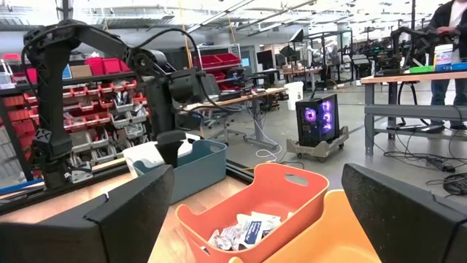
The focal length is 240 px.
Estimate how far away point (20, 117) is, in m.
1.693
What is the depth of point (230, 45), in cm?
461.8
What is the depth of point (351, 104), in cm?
427.5
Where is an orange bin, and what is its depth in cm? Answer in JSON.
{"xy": [274, 196], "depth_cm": 44.0}
